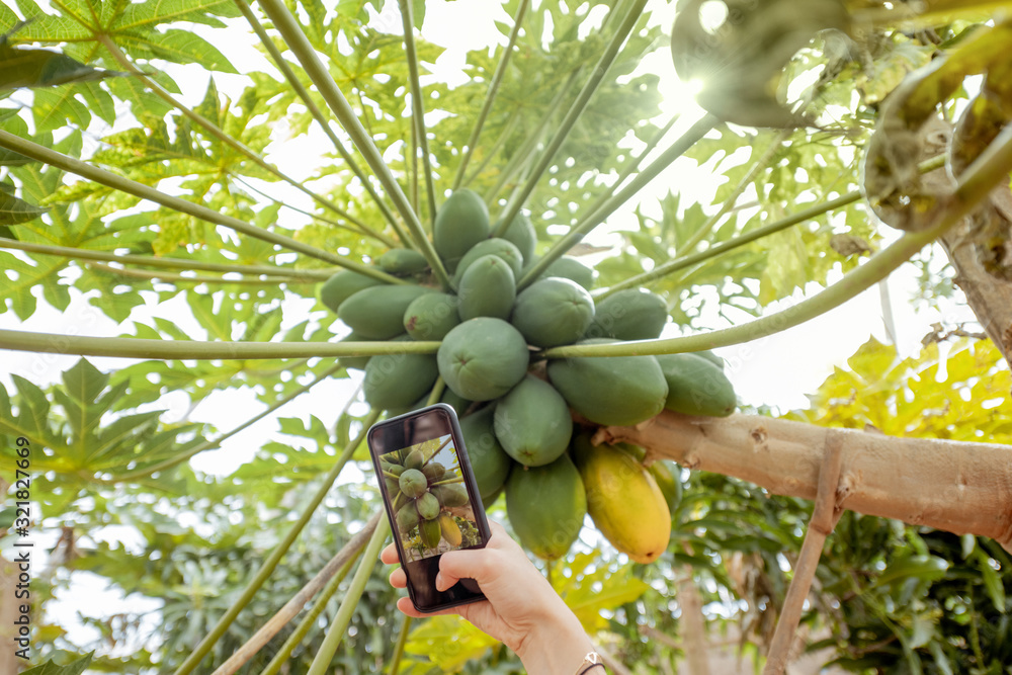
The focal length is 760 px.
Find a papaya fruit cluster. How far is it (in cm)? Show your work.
Position in the image: (529, 387)
Endpoints: (387, 253), (669, 499)
Apparent span = √((669 − 387)² + (499 − 253)²) = 374 px
Real span ≈ 47.4 cm
Depth = focal length × real span / apparent span = 760 × 47.4 / 374 = 96.3 cm
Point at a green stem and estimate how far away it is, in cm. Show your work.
Position in the image: (746, 237)
Endpoints: (594, 298), (943, 161)
Apparent span = √((943 − 594)² + (298 − 161)²) = 375 px
Real span ≈ 47.3 cm
Depth = focal length × real span / apparent span = 760 × 47.3 / 375 = 95.9 cm
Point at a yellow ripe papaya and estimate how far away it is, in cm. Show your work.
Position in the image: (623, 500)
Endpoints: (581, 434), (659, 557)
Apparent span = √((659 − 581)² + (557 − 434)²) = 146 px
Real span ≈ 18.6 cm
Depth = focal length × real span / apparent span = 760 × 18.6 / 146 = 96.8 cm
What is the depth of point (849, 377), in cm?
129.0
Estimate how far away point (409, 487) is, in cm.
85.9
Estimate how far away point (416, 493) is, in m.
0.856
